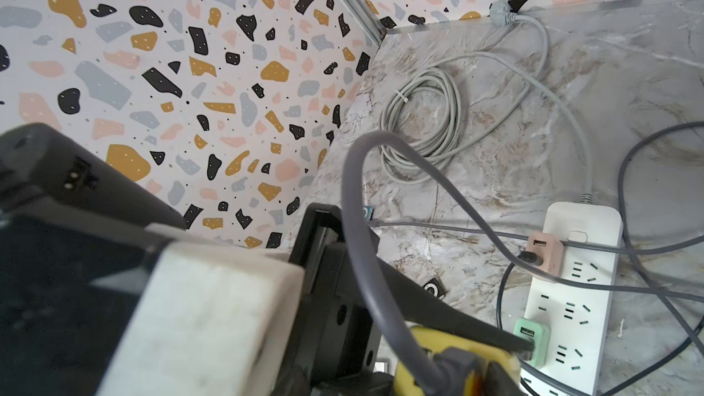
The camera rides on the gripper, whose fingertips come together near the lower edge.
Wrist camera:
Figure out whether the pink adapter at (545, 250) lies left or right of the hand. Right
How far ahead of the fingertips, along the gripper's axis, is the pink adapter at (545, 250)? About 19.2 cm
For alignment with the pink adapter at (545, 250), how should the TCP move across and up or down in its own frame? Right: 15.0 cm; down: 8.1 cm
